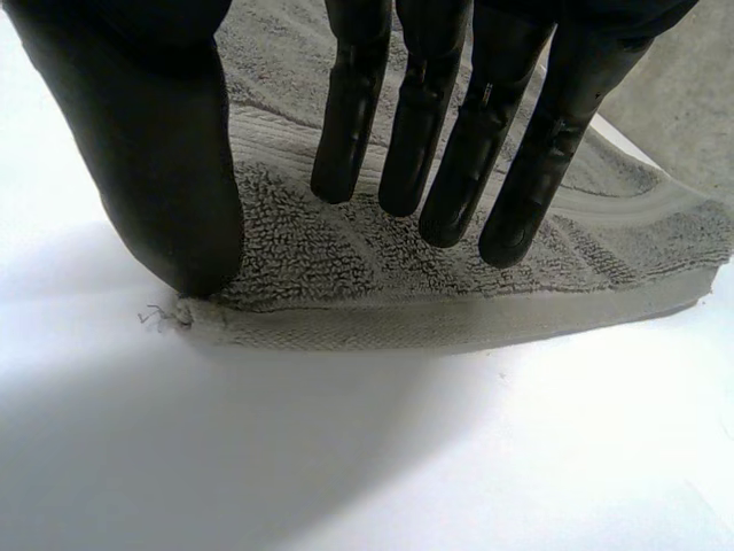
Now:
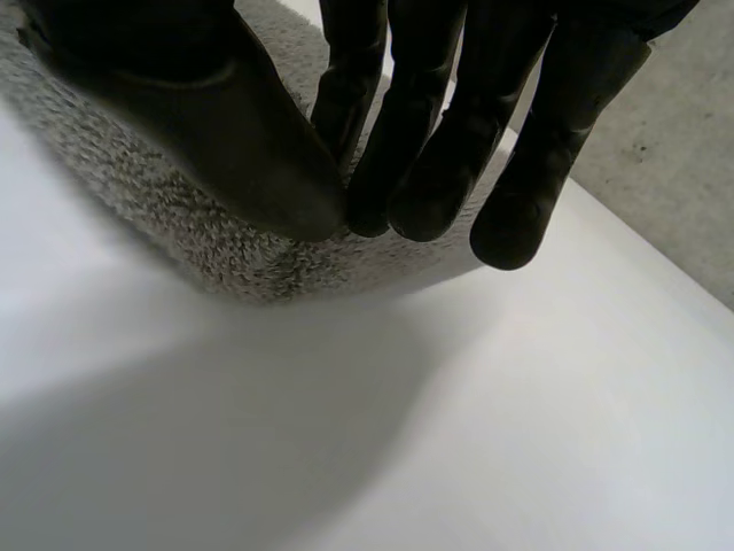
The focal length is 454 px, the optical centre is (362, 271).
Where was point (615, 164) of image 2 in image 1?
[727, 169]
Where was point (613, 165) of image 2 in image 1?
[724, 171]
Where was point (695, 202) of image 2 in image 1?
out of view
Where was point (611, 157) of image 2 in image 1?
[724, 163]
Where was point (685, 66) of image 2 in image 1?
out of view
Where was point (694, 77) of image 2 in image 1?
out of view
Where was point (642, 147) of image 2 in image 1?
out of view
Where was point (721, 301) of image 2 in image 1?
out of view
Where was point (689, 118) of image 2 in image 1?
out of view
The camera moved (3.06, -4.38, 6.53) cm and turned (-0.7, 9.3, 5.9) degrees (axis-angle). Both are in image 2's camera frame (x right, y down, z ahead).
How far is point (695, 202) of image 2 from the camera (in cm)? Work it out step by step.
Match in image 1: out of view, so can't triangulate
Estimated depth ≈ 52.0 cm
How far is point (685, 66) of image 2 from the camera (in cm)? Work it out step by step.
Match in image 1: out of view, so can't triangulate
Estimated depth ≈ 50.2 cm
